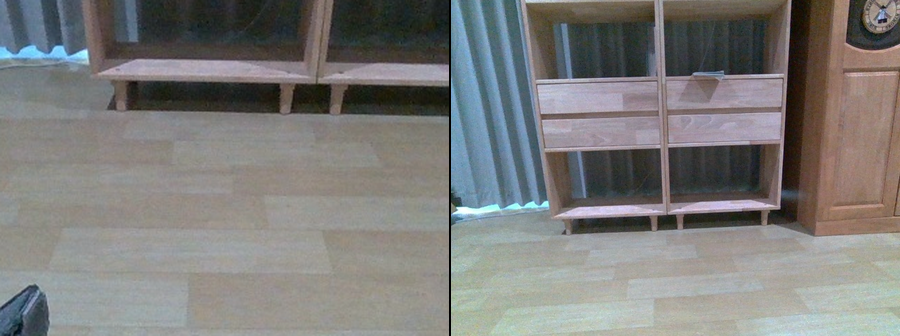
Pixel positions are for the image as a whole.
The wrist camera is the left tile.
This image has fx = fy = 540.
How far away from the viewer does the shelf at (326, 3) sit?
approx. 1380 millimeters

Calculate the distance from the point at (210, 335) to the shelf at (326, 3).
approx. 936 millimeters

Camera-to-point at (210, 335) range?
approx. 775 millimeters

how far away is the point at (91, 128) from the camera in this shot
approx. 1395 millimeters

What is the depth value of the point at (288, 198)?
approx. 1113 millimeters

